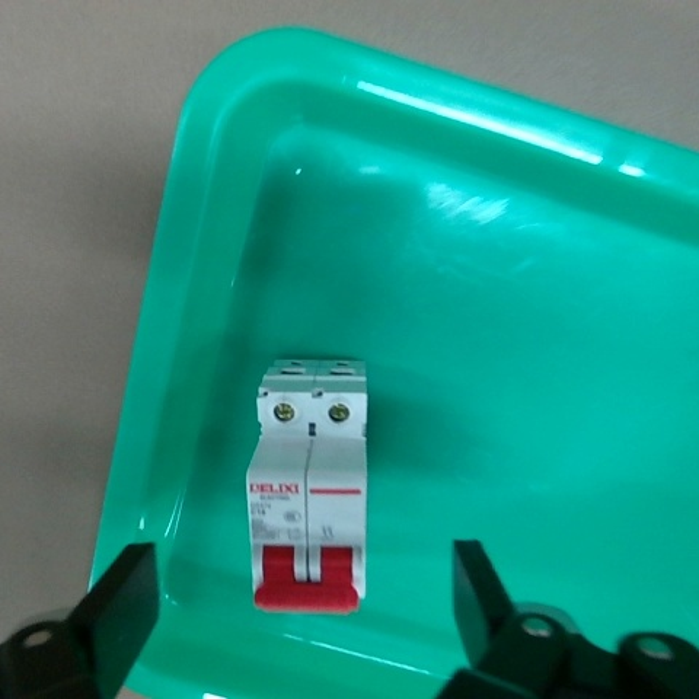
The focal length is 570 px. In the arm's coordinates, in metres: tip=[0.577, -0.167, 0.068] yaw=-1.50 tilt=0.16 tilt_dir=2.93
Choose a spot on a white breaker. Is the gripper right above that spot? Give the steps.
White breaker: at (310, 481)
Where the gripper would land: (306, 540)
Error right in the image ≈ 0.002 m
Error up in the image ≈ 0.020 m
Image right, in the arm's axes = (cos(yaw), sin(yaw)) = (cos(-1.50), sin(-1.50)) = (0.071, -0.997)
Image up, in the arm's axes = (-sin(yaw), cos(yaw)) = (0.997, 0.071)
Move = error right * image right + error up * image up = 0.002 * (0.071, -0.997) + 0.020 * (0.997, 0.071) = (0.020, -0.001) m
Target = tip + move = (0.577, -0.167) + (0.020, -0.001) = (0.597, -0.168) m
Length of the move = sqrt(0.020^2 + (-0.001)^2) = 0.02002 m
Lined up (within 0.02 m)? 0.02002 >= 0.02, so no
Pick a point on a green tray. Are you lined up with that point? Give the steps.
Green tray: at (526, 364)
Where the gripper would land: (306, 540)
Error right in the image ≈ 0.081 m
Error up in the image ≈ 0.037 m
Image right, in the arm's axes = (cos(yaw), sin(yaw)) = (cos(-1.50), sin(-1.50)) = (0.071, -0.997)
Image up, in the arm's axes = (-sin(yaw), cos(yaw)) = (0.997, 0.071)
Move = error right * image right + error up * image up = 0.081 * (0.071, -0.997) + 0.037 * (0.997, 0.071) = (0.043, -0.078) m
Target = tip + move = (0.577, -0.167) + (0.043, -0.078) = (0.620, -0.245) m
Length of the move = sqrt(0.043^2 + (-0.078)^2) = 0.089 m
Lined up (within 0.02 m)? 0.089 >= 0.02, so no
